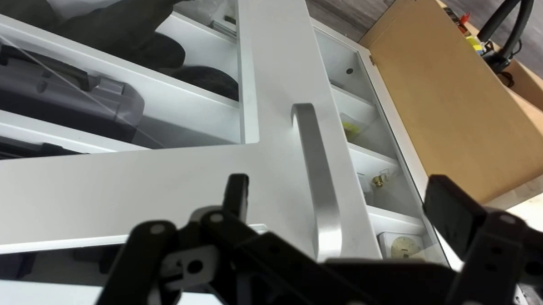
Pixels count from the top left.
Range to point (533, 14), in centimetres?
140.0 centimetres

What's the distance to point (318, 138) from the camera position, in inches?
8.1 inches

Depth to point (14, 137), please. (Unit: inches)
19.4 inches

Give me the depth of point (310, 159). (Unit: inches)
7.7 inches

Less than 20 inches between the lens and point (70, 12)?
no

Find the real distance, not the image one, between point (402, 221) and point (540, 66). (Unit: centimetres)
134.8 centimetres

